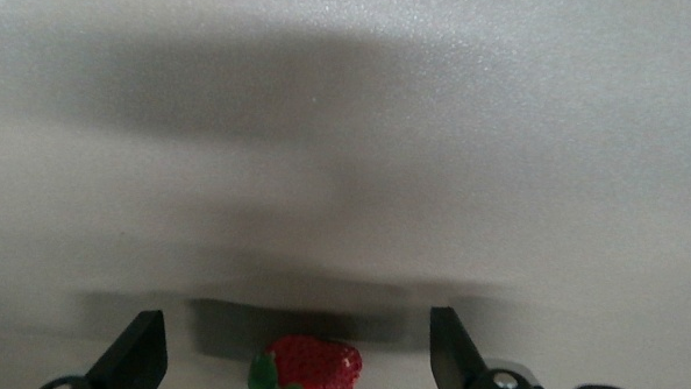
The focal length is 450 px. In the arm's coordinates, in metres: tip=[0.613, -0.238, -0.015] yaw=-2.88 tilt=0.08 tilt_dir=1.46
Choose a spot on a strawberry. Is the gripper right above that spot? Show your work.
Strawberry: at (304, 376)
Where the gripper would land: (298, 320)
Gap right in the picture ~ 0.003 m
Gap up in the picture ~ -0.004 m
Picture right, in the arm's axes = (cos(yaw), sin(yaw)) = (cos(-2.88), sin(-2.88)) = (-0.966, -0.259)
Picture up, in the arm's axes = (-sin(yaw), cos(yaw)) = (0.259, -0.966)
Move = gap right * picture right + gap up * picture up = 0.003 * (-0.966, -0.259) + (-0.004) * (0.259, -0.966) = (-0.004, 0.003) m
Target = tip + move = (0.613, -0.238) + (-0.004, 0.003) = (0.609, -0.235) m
Length of the move = sqrt((-0.004)**2 + 0.003**2) = 0.005 m
Lined up (within 0.02 m)? 0.005 < 0.02, so yes
